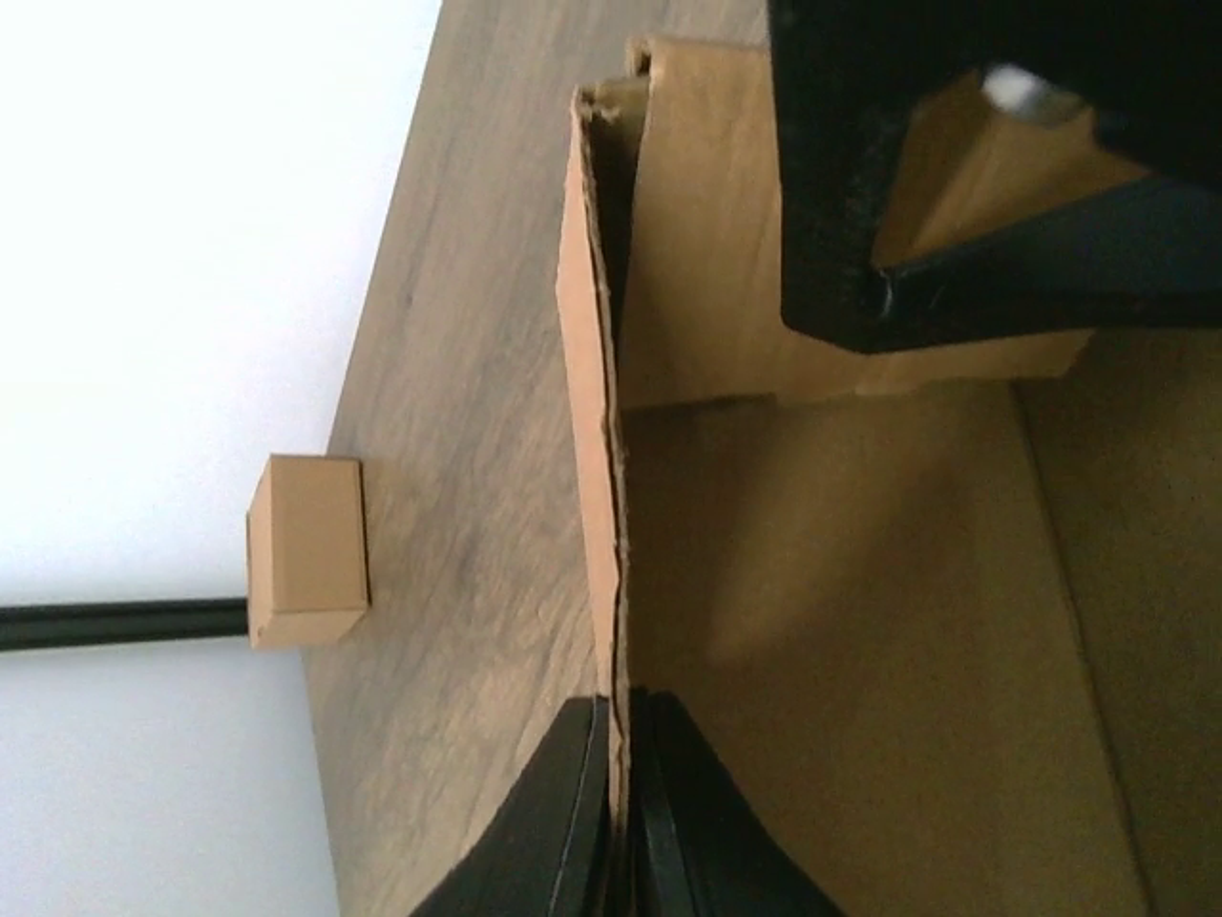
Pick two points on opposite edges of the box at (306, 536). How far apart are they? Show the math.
Actual size ≈ 13.5 cm
Endpoints: (305, 456), (309, 644)
Apparent size = sqrt((309 - 305)^2 + (644 - 456)^2) = 188 px
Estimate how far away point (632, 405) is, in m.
0.12
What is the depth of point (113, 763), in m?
0.61
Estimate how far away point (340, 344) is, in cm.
61.5
